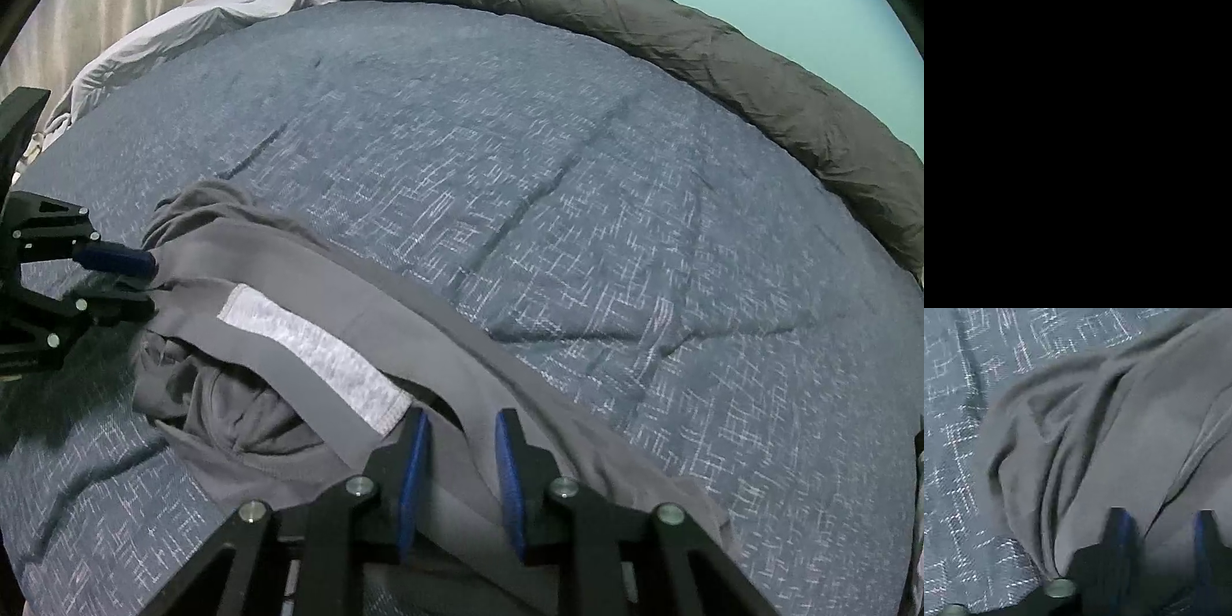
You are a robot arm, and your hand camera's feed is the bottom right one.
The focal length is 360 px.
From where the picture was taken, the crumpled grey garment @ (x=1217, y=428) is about 12.6 centimeters away.
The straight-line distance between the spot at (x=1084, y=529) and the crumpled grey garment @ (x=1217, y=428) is 6.1 centimeters.
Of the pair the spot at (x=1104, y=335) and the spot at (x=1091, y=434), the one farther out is the spot at (x=1104, y=335).
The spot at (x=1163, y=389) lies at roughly 13.6 centimeters from the camera.
